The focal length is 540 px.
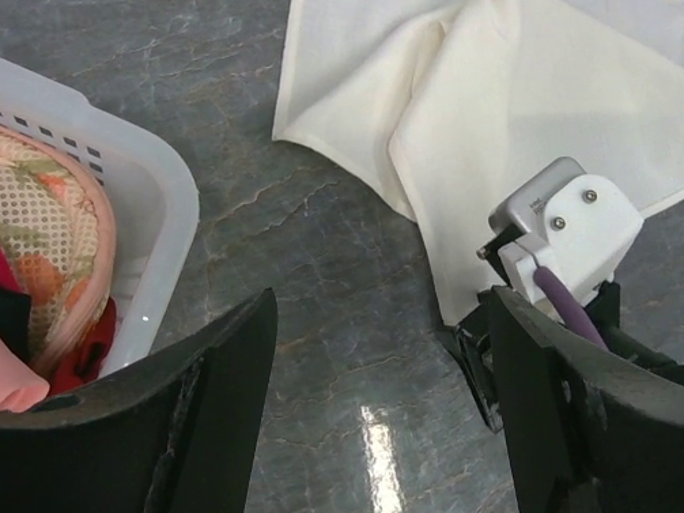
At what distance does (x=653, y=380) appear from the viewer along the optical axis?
81mm

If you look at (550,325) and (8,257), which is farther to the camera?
(8,257)

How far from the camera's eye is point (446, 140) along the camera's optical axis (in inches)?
14.19

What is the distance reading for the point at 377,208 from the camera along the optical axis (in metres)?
0.373

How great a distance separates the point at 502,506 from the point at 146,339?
0.907 ft

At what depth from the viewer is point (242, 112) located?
0.357 m

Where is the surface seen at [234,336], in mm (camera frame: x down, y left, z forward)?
(16, 22, 113)

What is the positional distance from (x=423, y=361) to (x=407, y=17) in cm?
25.7

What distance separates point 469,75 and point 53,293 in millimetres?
284

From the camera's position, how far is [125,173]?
249mm

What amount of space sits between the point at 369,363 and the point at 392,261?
0.071m

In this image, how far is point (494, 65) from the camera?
1.211ft

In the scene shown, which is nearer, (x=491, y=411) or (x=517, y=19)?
(x=491, y=411)

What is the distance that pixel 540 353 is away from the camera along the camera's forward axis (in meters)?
0.097

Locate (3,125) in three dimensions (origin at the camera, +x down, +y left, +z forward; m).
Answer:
(-0.057, 0.148, 0.242)

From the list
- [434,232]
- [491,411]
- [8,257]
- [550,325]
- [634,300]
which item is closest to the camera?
[550,325]

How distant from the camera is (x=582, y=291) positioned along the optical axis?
221mm

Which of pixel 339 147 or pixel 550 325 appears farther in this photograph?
pixel 339 147

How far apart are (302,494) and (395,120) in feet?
0.827

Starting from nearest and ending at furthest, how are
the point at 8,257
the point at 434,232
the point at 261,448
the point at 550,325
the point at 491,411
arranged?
the point at 550,325 < the point at 8,257 < the point at 491,411 < the point at 261,448 < the point at 434,232

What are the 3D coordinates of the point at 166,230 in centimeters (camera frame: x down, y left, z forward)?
(-1.1, 7.5, 23.5)

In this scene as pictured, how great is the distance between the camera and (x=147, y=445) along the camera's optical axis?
0.244 ft

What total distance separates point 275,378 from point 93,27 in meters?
0.247
